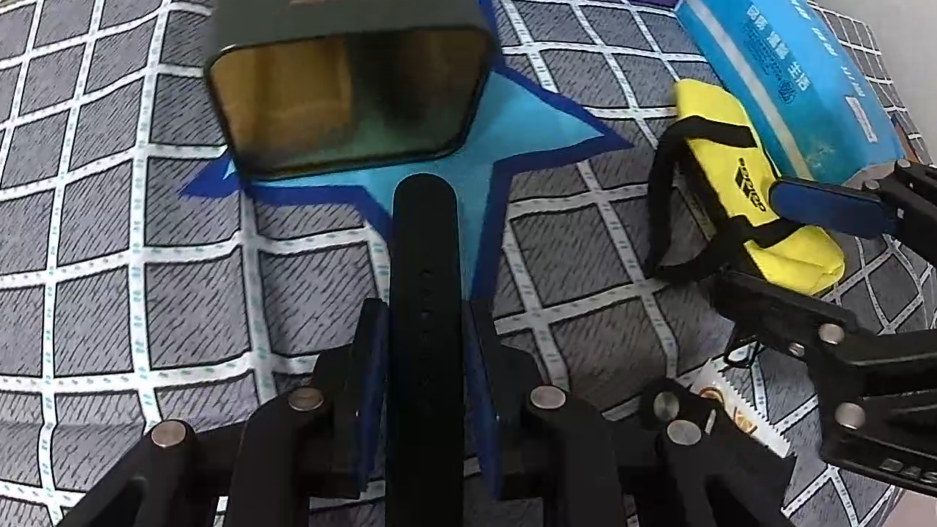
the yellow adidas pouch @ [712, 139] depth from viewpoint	15.4cm.
